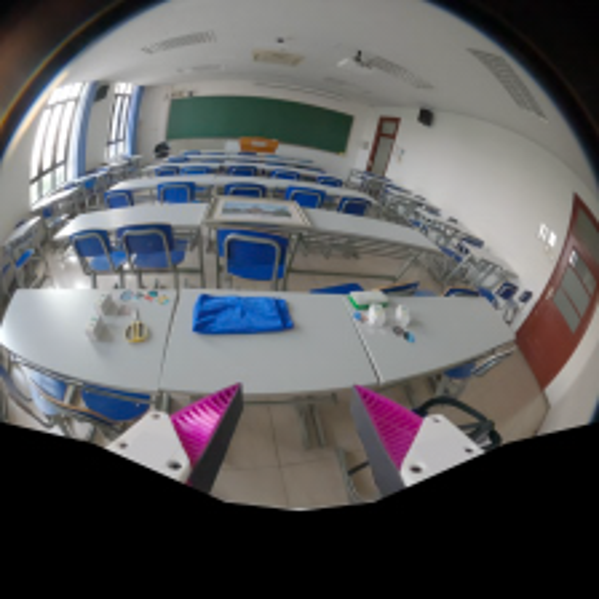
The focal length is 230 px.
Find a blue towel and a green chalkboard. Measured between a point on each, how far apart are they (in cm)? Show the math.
Blue towel: at (242, 316), depth ≈ 70.0 cm
Green chalkboard: at (260, 118), depth ≈ 516.9 cm
Offset across the image ≈ 531.1 cm
Depth offset = 516.9 − 70.0 = 446.9 cm
Straight-line distance = √(offset across the image² + depth offset²) = √(531.1² + 446.9²) = 694.1 cm
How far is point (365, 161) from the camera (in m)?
6.350
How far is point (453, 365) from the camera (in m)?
0.750
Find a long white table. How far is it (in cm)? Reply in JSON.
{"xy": [295, 354], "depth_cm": 65.5}
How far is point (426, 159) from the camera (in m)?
4.013
